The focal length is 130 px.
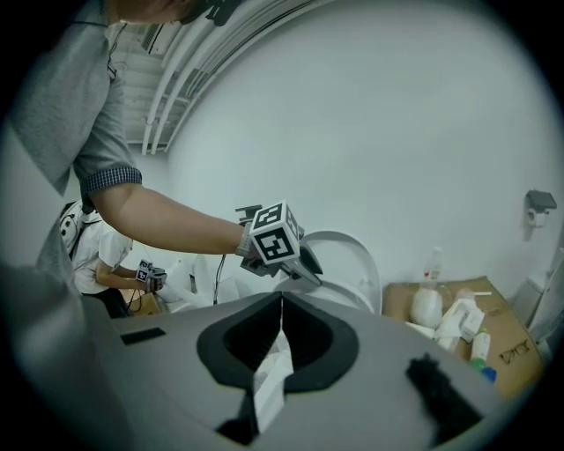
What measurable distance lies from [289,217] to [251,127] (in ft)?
2.88

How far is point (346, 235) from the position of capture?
391 millimetres

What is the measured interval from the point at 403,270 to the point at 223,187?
132.1cm

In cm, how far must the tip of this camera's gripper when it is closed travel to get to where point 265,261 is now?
11.7

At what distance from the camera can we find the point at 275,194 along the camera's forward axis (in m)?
0.79

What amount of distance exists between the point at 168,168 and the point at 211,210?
1690 millimetres

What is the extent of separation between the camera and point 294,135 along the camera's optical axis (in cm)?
63.9

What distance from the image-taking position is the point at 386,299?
0.47 meters

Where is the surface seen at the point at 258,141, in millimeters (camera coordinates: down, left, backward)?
(-530, 170, -764)

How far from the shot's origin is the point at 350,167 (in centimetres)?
54.3

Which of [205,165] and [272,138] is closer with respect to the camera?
[272,138]

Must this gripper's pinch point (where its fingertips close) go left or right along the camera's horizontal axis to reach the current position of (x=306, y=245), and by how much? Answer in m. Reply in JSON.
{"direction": "right", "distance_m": 0.056}

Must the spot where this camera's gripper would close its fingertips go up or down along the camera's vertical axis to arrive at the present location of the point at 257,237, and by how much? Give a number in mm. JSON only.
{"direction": "up", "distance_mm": 32}

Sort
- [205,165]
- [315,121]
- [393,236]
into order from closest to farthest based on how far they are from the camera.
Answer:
1. [393,236]
2. [315,121]
3. [205,165]

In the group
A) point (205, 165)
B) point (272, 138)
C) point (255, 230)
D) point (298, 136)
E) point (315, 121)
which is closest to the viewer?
point (255, 230)

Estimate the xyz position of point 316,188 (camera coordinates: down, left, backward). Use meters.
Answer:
(-0.181, -0.159, -0.648)

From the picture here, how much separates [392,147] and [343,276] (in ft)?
1.85

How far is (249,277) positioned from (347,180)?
3.467 ft

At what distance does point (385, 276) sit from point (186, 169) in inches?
85.14

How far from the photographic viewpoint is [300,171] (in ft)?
2.20

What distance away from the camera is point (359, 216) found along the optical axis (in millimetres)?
566

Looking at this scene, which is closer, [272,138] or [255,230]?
[255,230]

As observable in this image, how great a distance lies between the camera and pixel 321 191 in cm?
64.0

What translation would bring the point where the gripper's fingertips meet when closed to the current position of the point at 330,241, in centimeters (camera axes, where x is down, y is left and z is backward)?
(0.6, -16.0, -32.4)

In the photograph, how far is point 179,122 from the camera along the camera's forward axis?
4.157ft

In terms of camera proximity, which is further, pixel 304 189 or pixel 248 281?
pixel 248 281

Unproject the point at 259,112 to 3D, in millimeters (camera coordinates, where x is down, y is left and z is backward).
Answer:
(-730, 168, -710)
